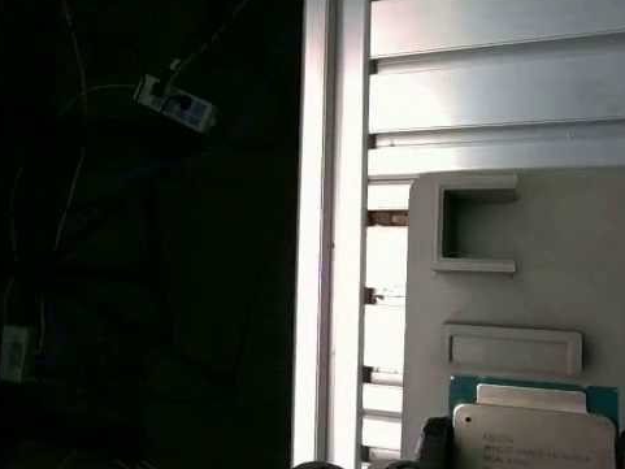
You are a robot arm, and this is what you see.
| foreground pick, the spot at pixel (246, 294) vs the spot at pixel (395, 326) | The spot at pixel (395, 326). |
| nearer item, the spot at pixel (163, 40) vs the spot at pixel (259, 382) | The spot at pixel (259, 382). |
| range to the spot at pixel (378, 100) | 24.2cm. |
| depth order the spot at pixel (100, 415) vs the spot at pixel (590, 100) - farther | The spot at pixel (100, 415). |
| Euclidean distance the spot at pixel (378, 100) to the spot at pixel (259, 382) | 98.1cm. |
